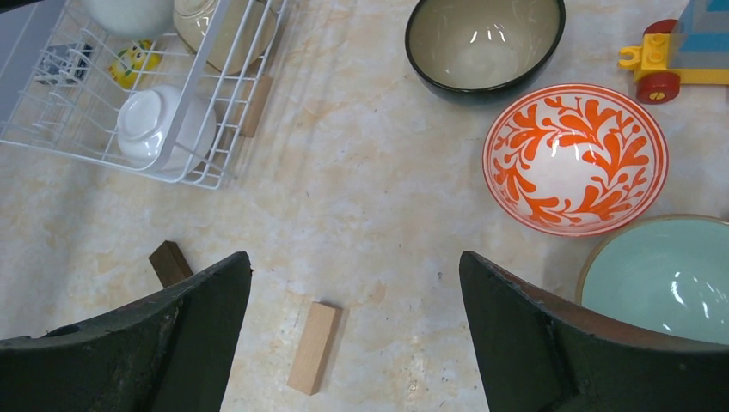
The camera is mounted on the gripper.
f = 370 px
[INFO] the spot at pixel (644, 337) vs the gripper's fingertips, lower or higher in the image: Lower
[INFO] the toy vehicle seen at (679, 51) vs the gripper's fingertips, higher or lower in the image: Higher
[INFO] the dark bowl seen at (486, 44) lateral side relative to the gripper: Right
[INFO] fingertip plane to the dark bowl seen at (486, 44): 26 centimeters
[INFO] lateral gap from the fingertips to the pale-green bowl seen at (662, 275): 20 centimeters to the right
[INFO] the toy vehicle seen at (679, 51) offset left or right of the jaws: 23 centimeters to the right
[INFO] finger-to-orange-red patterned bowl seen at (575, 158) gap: 23 centimeters
